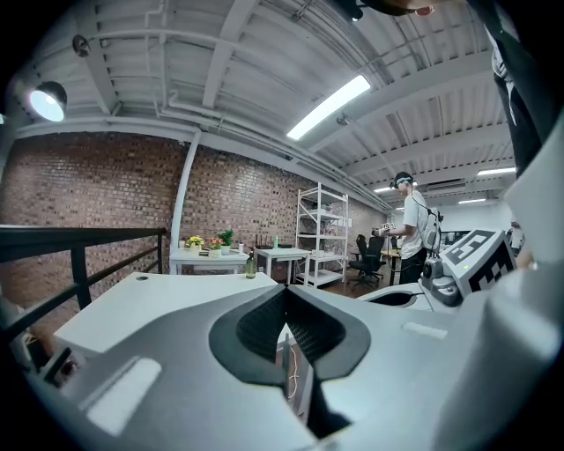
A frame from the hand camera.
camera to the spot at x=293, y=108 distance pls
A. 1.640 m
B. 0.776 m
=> A
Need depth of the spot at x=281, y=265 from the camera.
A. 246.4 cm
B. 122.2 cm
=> A
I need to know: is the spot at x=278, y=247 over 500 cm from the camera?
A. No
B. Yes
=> A
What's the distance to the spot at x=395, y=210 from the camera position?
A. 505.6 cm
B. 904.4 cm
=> A
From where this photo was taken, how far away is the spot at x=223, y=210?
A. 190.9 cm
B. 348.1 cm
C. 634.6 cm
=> A
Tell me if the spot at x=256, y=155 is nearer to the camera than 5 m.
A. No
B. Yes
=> B
